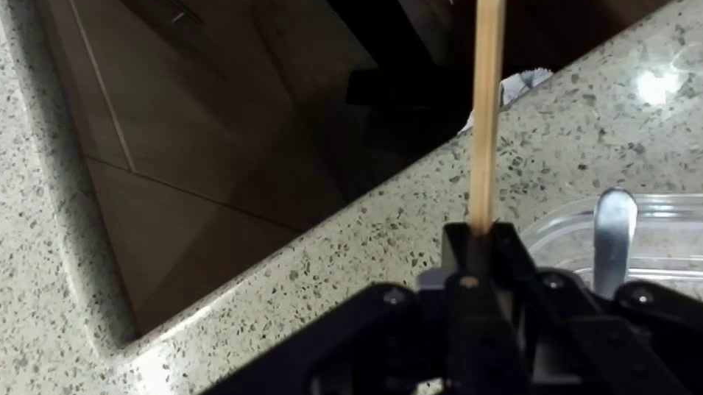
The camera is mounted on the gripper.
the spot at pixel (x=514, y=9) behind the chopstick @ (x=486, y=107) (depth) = 104.1 cm
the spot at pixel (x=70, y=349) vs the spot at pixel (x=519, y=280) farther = the spot at pixel (x=70, y=349)
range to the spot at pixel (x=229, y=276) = 54.0 cm
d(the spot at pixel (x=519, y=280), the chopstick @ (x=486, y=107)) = 4.9 cm
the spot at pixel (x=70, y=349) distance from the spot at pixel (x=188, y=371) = 9.1 cm
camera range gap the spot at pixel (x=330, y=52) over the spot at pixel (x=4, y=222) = 89.2 cm
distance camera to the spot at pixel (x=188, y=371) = 30.9 cm
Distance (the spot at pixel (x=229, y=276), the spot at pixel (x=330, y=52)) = 86.2 cm
